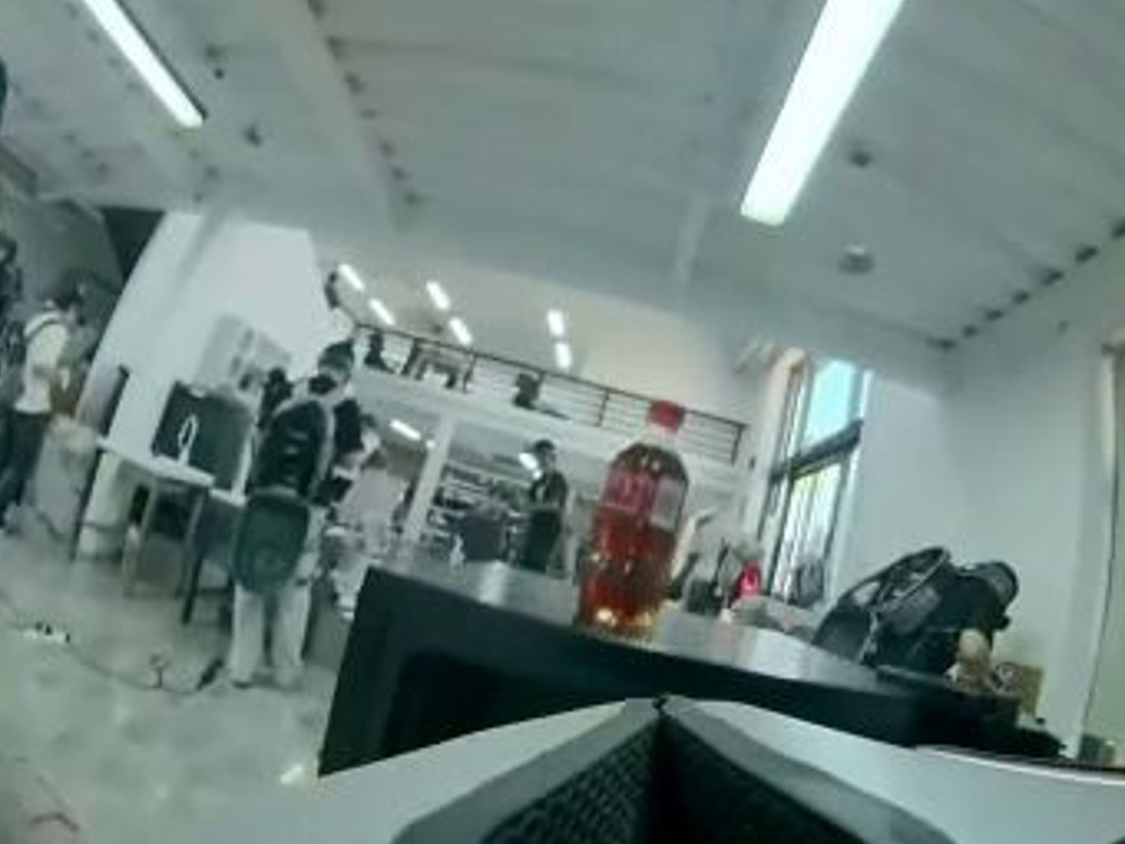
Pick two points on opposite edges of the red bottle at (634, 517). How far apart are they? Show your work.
Physical size ≈ 5.6 cm
Opposite edges: (598, 509), (679, 527)
Size in pixels = sqrt((679 - 598)^2 + (527 - 509)^2) = 83 px
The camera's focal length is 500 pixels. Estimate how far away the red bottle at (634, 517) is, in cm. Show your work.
Depth = focal length * physical size / size in pixels = 500 * 5.6 / 83 = 33.7 cm
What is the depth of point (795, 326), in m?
2.981
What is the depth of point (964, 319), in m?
2.699
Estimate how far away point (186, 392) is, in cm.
283.7
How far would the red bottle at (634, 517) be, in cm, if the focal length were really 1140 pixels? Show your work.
Depth = focal length * physical size / size in pixels = 1140 * 5.6 / 83 = 76.9 cm
